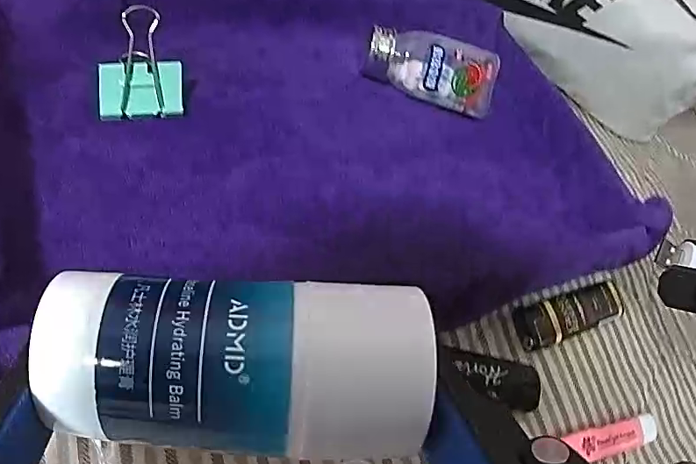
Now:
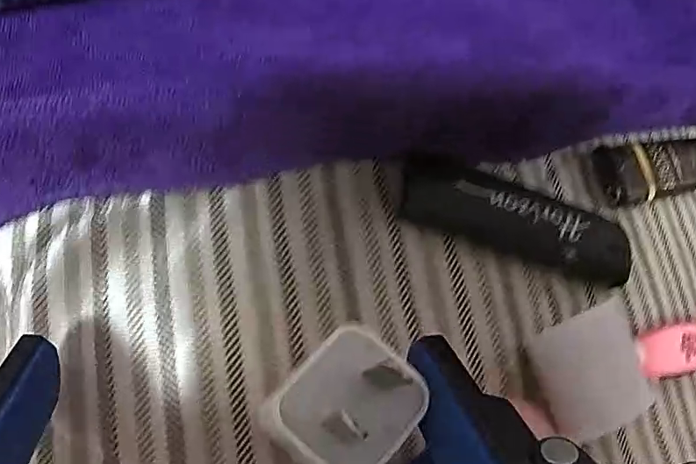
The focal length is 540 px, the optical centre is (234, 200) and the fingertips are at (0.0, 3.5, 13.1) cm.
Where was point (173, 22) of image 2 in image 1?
[198, 232]
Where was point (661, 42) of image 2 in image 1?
[576, 207]
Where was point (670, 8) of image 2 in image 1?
[584, 176]
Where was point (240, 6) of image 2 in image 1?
[247, 214]
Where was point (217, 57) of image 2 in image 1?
[233, 260]
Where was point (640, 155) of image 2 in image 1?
[549, 310]
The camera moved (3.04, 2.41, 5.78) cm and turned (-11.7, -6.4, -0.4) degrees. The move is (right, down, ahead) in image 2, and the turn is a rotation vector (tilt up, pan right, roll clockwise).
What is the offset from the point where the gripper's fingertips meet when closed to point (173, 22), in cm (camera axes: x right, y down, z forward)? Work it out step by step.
Match in image 1: (198, 232)
Lens distortion: too large to triangulate
Depth by eye ≈ 16.4 cm
Right of the camera ≈ -1.9 cm
Down from the camera ≈ -5.7 cm
Offset = (right, down, depth) - fingertips = (-1.9, -5.7, 16.4) - (0.0, 3.5, 13.1) = (-1.9, -9.2, 3.3) cm
Between the fingers? no
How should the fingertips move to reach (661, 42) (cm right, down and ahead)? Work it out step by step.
Match in image 1: (576, 207)
Lens distortion: too large to triangulate
Depth by eye ≈ 18.2 cm
Right of the camera ≈ 19.6 cm
Down from the camera ≈ -7.3 cm
Offset = (right, down, depth) - fingertips = (19.6, -7.3, 18.2) - (0.0, 3.5, 13.1) = (19.6, -10.8, 5.1) cm
Between the fingers? no
